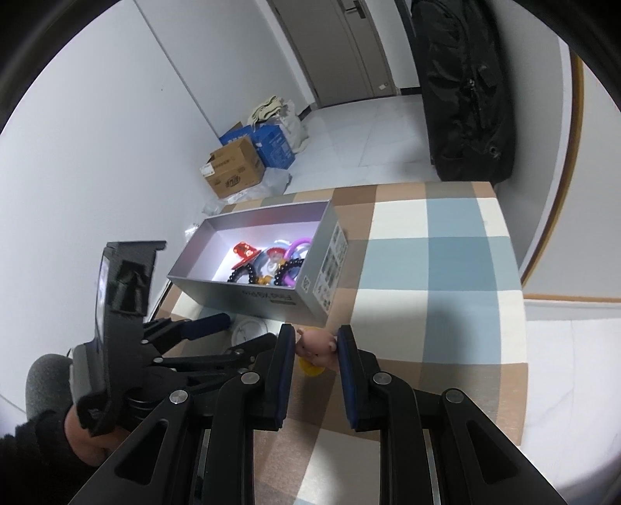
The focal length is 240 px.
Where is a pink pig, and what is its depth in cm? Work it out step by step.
Location: (315, 346)
Edge pixels: (316, 366), (319, 329)
Size in the image = √((319 − 316)² + (366 − 329)²) = 37 px
Real size ≈ 1.8 cm
Distance = focal length × real size / size in the image = 240 × 1.8 / 37 = 11.7 cm
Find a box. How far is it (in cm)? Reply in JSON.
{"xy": [233, 167], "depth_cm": 103.8}
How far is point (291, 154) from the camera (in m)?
1.393
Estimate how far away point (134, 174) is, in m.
0.773
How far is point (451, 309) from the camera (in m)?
0.170
